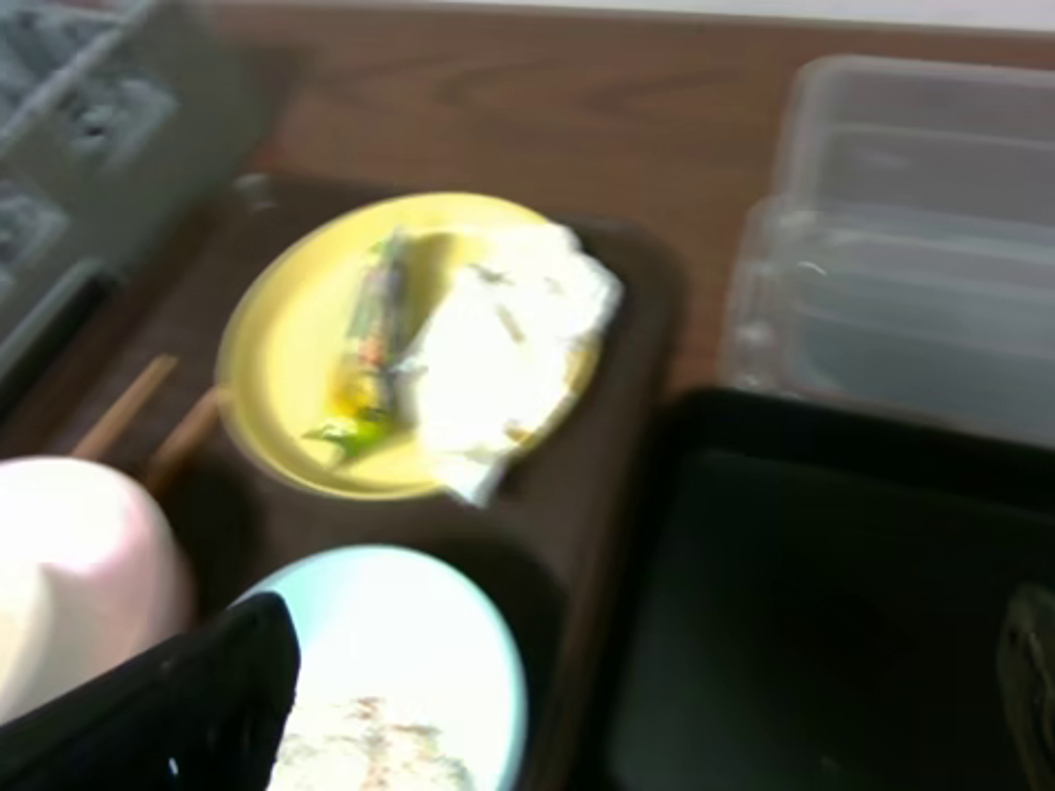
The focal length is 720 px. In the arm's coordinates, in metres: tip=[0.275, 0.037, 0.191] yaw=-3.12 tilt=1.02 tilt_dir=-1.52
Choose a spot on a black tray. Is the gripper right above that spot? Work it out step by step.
Black tray: at (847, 535)
Spot straight below the gripper: below the picture
Error right in the picture ~ 0.080 m
Error up in the picture ~ 0.098 m
Picture right, in the arm's axes = (cos(yaw), sin(yaw)) = (cos(-3.12), sin(-3.12)) = (-1.000, -0.022)
Picture up, in the arm's axes = (-sin(yaw), cos(yaw)) = (0.022, -1.000)
Move = error right * picture right + error up * picture up = 0.080 * (-1.000, -0.022) + 0.098 * (0.022, -1.000) = (-0.078, -0.100) m
Target = tip + move = (0.275, 0.037) + (-0.078, -0.100) = (0.197, -0.063) m
Length of the move = sqrt((-0.078)**2 + (-0.100)**2) = 0.127 m
Lined up (within 0.02 m)? 0.127 >= 0.02, so no
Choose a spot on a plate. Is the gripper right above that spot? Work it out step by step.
Plate: at (398, 625)
Spot straight below the gripper: below the picture
Error right in the picture ~ -0.106 m
Error up in the picture ~ 0.058 m
Picture right, in the arm's axes = (cos(yaw), sin(yaw)) = (cos(-3.12), sin(-3.12)) = (-1.000, -0.022)
Picture up, in the arm's axes = (-sin(yaw), cos(yaw)) = (0.022, -1.000)
Move = error right * picture right + error up * picture up = -0.106 * (-1.000, -0.022) + 0.058 * (0.022, -1.000) = (0.107, -0.056) m
Target = tip + move = (0.275, 0.037) + (0.107, -0.056) = (0.382, -0.019) m
Length of the move = sqrt(0.107**2 + (-0.056)**2) = 0.121 m
Lined up (within 0.02 m)? 0.121 >= 0.02, so no
